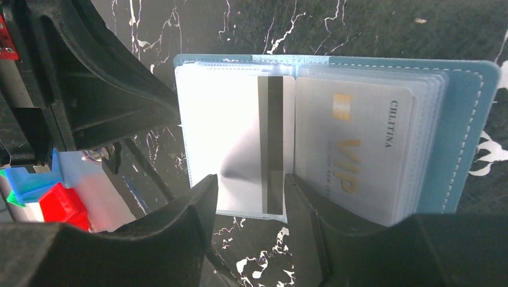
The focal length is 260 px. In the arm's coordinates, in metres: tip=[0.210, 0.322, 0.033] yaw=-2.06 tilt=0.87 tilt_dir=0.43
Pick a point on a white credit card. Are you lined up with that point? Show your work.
White credit card: at (353, 113)
Spot straight below the gripper: (257, 175)
Offset right in the image ≈ 0.049 m
Offset up in the image ≈ 0.046 m
Image right, in the arm's axes = (cos(yaw), sin(yaw)) = (cos(-2.06), sin(-2.06)) = (-0.470, -0.883)
Image up, in the arm's axes = (-sin(yaw), cos(yaw)) = (0.883, -0.470)
Move = offset right × image right + offset up × image up = 0.049 × (-0.470, -0.883) + 0.046 × (0.883, -0.470) = (0.018, -0.065) m
Target = tip + move = (0.210, 0.322) + (0.018, -0.065) = (0.228, 0.257) m
Distance to move = √(0.018² + (-0.065)²) = 0.067 m
Lined up (within 0.02 m)? 0.067 ≥ 0.02, so no
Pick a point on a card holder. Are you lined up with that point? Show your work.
Card holder: at (443, 89)
Spot straight below the gripper: (257, 175)
Offset right in the image ≈ 0.078 m
Offset up in the image ≈ 0.058 m
Image right, in the arm's axes = (cos(yaw), sin(yaw)) = (cos(-2.06), sin(-2.06)) = (-0.470, -0.883)
Image up, in the arm's axes = (-sin(yaw), cos(yaw)) = (0.883, -0.470)
Move = offset right × image right + offset up × image up = 0.078 × (-0.470, -0.883) + 0.058 × (0.883, -0.470) = (0.015, -0.096) m
Target = tip + move = (0.210, 0.322) + (0.015, -0.096) = (0.225, 0.226) m
Distance to move = √(0.015² + (-0.096)²) = 0.097 m
Lined up (within 0.02 m)? 0.097 ≥ 0.02, so no
